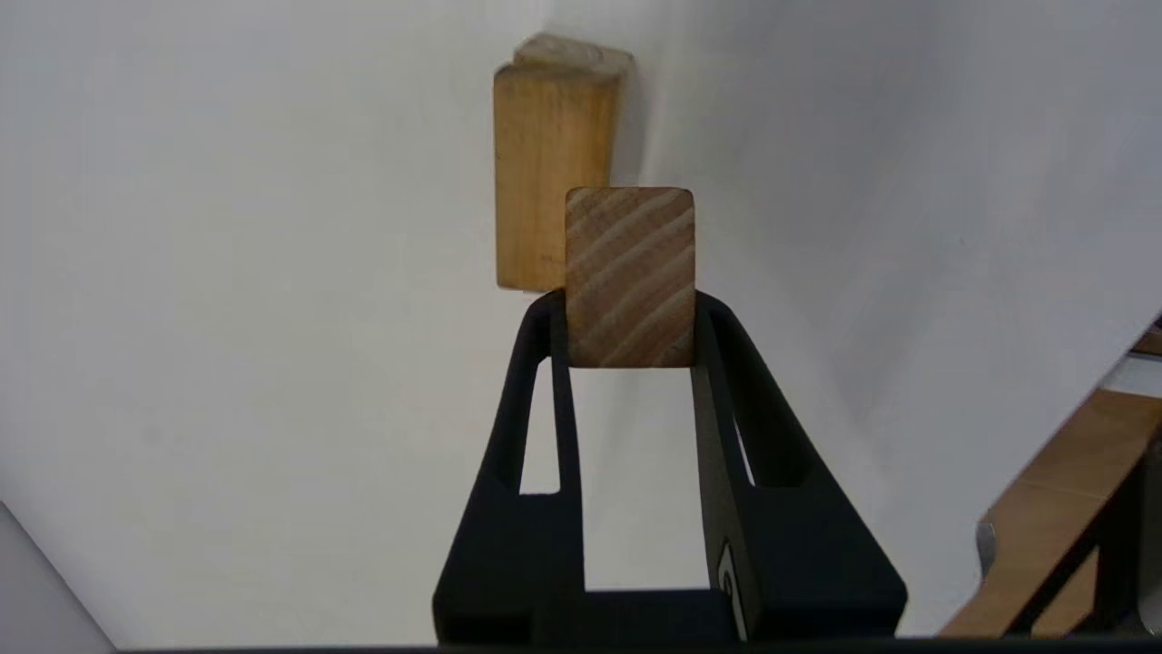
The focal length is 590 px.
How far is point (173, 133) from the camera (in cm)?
21.2
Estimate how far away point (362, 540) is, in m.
0.353
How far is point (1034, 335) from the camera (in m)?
0.198
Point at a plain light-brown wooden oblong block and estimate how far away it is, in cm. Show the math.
Location: (627, 223)
Opposite edges: (630, 188), (630, 367)
Size in pixels = 367 - 188 = 179 px
Actual size ≈ 3.3 cm
Distance from the camera = focal length × actual size / size in pixels = 590 × 3.3 / 179 = 10.9 cm
